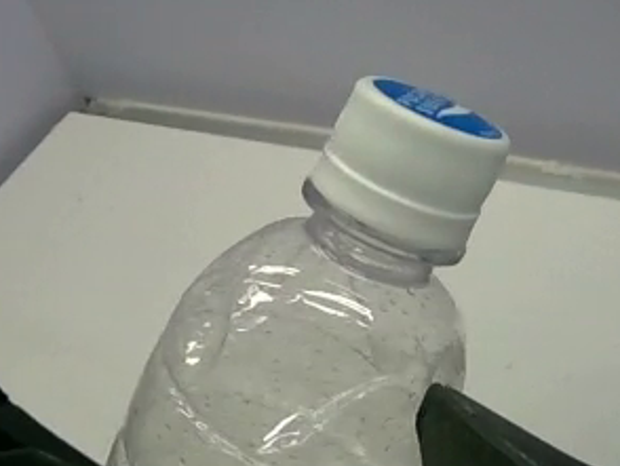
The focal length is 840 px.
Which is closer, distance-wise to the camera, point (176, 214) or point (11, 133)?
point (176, 214)

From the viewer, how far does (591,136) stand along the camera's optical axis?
75.0 centimetres

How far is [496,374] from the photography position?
0.636 m

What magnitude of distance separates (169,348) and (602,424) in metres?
0.504

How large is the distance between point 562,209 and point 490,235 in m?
0.062

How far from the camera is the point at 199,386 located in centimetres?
14.4

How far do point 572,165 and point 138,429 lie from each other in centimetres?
68.2

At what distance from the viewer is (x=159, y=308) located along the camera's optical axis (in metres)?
0.770

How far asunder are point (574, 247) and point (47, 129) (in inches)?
26.25

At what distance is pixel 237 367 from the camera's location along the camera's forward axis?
5.62 inches

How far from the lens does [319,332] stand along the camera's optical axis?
0.145 m

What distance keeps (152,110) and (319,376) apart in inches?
35.72

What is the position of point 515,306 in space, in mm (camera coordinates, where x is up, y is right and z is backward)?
(-59, 160, -676)

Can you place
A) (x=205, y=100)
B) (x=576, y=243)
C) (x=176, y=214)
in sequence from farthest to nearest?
(x=205, y=100)
(x=176, y=214)
(x=576, y=243)

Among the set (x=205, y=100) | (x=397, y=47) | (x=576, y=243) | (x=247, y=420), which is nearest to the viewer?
(x=247, y=420)

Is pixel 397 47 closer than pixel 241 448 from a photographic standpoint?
No

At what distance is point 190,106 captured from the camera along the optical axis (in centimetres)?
98.9

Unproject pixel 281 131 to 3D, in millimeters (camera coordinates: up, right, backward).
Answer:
(108, -32, -914)

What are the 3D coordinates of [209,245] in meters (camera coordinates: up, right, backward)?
(-0.013, -0.099, -0.813)

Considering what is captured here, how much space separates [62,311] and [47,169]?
0.802 feet

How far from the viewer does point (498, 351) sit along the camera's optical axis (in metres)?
0.651

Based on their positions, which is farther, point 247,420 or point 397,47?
point 397,47

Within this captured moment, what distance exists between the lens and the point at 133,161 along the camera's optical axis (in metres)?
0.943
